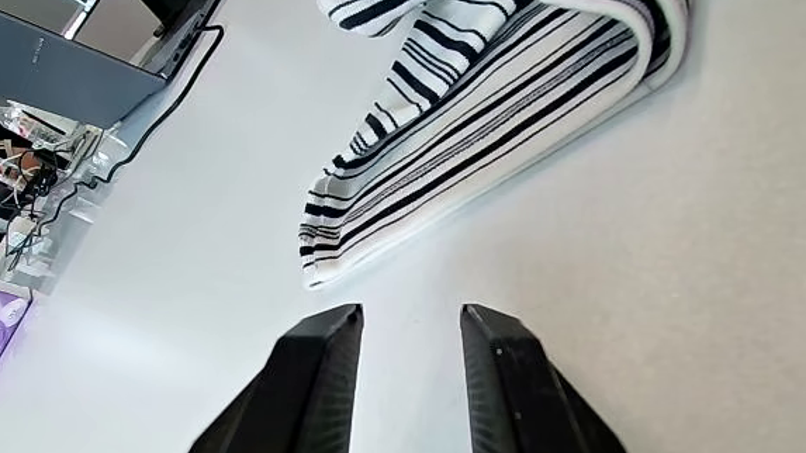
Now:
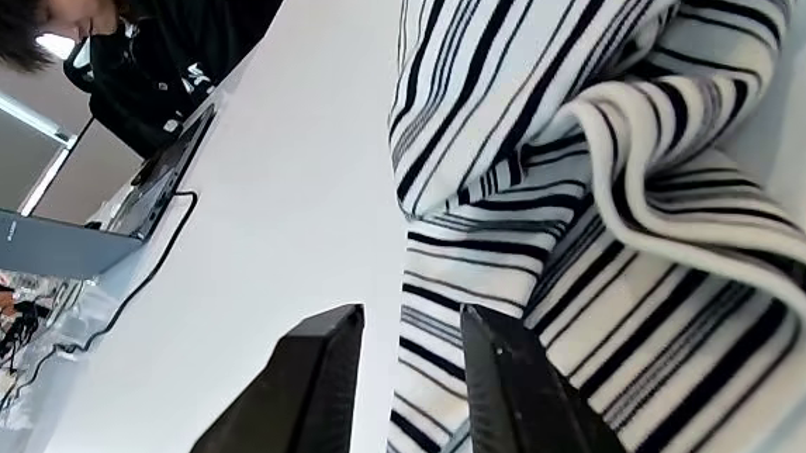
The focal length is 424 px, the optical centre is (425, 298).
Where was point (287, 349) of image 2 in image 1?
on the gripper
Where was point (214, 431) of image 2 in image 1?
on the gripper
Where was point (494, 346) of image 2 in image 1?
on the gripper
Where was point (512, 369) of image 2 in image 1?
on the gripper
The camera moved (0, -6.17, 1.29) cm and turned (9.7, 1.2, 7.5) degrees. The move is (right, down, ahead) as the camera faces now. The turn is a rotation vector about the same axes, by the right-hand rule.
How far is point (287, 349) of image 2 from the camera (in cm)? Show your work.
Match in image 1: it moves with the camera, so can't triangulate
Depth by eye ≈ 7.4 cm
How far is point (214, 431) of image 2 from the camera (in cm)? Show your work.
Match in image 1: it moves with the camera, so can't triangulate
Depth by eye ≈ 6.1 cm
